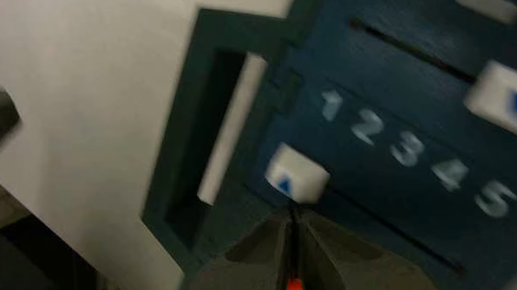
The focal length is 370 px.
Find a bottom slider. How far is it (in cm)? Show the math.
Position in the image: (296, 173)
Opposite edges: (271, 160), (321, 192)
Size in pixels = √((321 - 271)² + (192 - 160)²) = 59 px
Real size ≈ 2.2 cm
Distance from the camera = focal length · real size / size in pixels = 370 · 2.2 / 59 = 13.8 cm
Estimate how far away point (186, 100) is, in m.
0.160
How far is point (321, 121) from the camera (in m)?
0.133
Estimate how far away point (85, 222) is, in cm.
38.5
